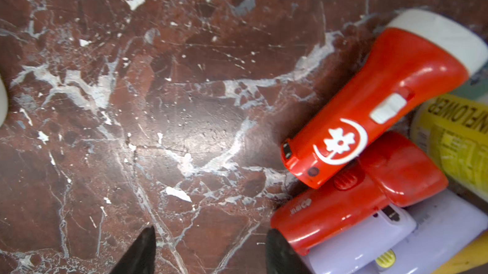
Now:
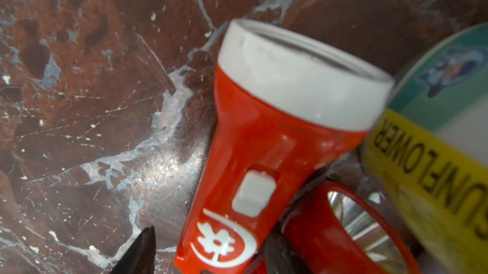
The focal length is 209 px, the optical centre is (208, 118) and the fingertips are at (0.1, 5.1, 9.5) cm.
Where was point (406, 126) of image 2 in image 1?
[455, 99]
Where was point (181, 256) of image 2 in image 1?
[297, 157]
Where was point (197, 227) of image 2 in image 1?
[328, 132]
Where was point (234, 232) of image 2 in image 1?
[358, 135]
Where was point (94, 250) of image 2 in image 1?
[188, 158]
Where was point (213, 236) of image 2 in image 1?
[340, 137]
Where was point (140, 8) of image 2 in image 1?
out of view
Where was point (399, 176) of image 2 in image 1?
[447, 124]
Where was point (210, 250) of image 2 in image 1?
[331, 149]
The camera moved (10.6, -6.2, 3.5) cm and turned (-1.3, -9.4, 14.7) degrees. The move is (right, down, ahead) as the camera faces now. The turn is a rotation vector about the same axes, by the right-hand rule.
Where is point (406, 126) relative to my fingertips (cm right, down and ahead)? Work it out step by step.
In image 1: (455, 99)
Lens distortion: small
With the camera's turn undone = (455, 99) rotated by (1.3, 9.4, -14.7) degrees = (541, 5)
Parallax in x = 541 − 406 = 135 px
Pixels from centre = 541 − 208 = 333 px
Depth = (focal length × move right − pixels from centre × move ahead) ÷ parallax = (209 × 10.6 − 333 × 3.5) ÷ 135 = (2215.4 − 1165.5) ÷ 135 = 1049.9 ÷ 135 = 7.8 cm
Right of the camera = (x − centre x) × depth ÷ focal length = (406 − 208) × 7.8 ÷ 209 = 7.4 cm
Down from the camera = (y − centre y) × depth ÷ focal length = (126 − 118) × 7.8 ÷ 209 = 0.3 cm
From the fingertips = (right, down, depth) − fingertips = (7.4, 0.3, 7.8) − (0.1, 5.1, 9.5) = (7.3, -4.8, -1.7) cm
Between the fingers? no
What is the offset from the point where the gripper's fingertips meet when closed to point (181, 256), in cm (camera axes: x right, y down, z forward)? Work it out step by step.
In image 1: (297, 157)
Lens distortion: small
With the camera's turn undone = (297, 157) rotated by (1.3, 9.4, -14.7) degrees = (348, 125)
Parallax in x = 348 − 181 = 167 px
Pixels from centre = 348 − 208 = 140 px
Depth = (focal length × move right − pixels from centre × move ahead) ÷ parallax = (209 × 10.6 − 140 × 3.5) ÷ 167 = (2215.4 − 490) ÷ 167 = 1725.4 ÷ 167 = 10.3 cm
Right of the camera ≈ -1.4 cm
Down from the camera ≈ 6.3 cm
From the fingertips = (right, down, depth) − fingertips = (-1.4, 6.3, 10.3) − (0.1, 5.1, 9.5) = (-1.5, 1.2, 0.8) cm
Between the fingers? maybe
